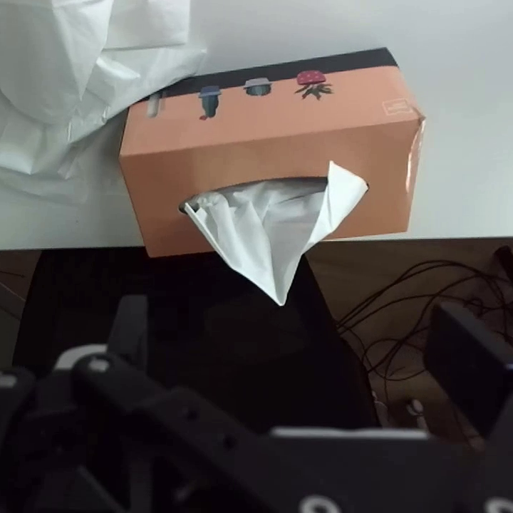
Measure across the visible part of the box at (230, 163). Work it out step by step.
Physical span ≈ 23.2 cm
Edge pixels: (125, 180), (421, 135)
Apparent span = √((421 − 125)² + (180 − 135)²) = 299 px
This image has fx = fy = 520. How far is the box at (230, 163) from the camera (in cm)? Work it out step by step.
Distance = focal length × physical span ÷ apparent span = 520 × 23.2 ÷ 299 = 40.3 cm
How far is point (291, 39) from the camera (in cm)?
46.9
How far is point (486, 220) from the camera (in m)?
0.620
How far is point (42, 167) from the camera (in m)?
0.504
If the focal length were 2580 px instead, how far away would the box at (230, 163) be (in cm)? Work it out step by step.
Distance = focal length × physical span ÷ apparent span = 2580 × 23.2 ÷ 299 = 200.2 cm
